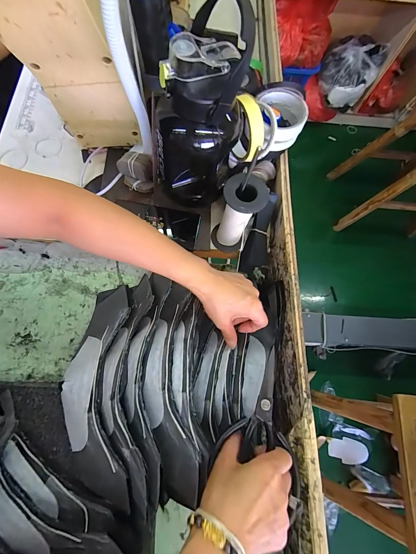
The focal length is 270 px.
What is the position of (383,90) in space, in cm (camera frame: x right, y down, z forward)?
(96.8, -104.9, 153.8)

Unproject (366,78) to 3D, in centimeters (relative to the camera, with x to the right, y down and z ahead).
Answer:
(79.6, -101.2, 138.9)

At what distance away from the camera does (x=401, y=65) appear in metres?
1.558

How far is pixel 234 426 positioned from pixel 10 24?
21.36 inches

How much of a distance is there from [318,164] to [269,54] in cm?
135.2

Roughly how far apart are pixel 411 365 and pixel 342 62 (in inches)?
61.79

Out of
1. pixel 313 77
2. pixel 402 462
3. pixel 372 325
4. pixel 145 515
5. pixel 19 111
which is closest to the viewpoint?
pixel 145 515

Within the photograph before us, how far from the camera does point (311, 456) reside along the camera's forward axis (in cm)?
33.8

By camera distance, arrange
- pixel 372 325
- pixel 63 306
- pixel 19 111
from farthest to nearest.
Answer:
pixel 372 325 > pixel 19 111 > pixel 63 306

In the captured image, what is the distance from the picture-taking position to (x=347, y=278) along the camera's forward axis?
1.486 meters

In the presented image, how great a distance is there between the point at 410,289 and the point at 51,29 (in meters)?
1.678

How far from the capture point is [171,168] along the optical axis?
1.544 feet

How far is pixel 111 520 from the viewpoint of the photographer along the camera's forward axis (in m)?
0.333

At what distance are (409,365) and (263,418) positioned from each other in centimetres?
148.2

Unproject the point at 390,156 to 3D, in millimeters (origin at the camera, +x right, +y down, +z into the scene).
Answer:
(885, -595, 1363)

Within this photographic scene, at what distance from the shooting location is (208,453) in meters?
0.324

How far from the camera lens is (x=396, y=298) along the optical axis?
141.5 cm

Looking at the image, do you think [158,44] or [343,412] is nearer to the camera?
[158,44]

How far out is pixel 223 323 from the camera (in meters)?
0.370

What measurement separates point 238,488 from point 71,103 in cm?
56.4

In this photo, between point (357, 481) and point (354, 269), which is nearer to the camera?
point (357, 481)

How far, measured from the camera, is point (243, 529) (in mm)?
251
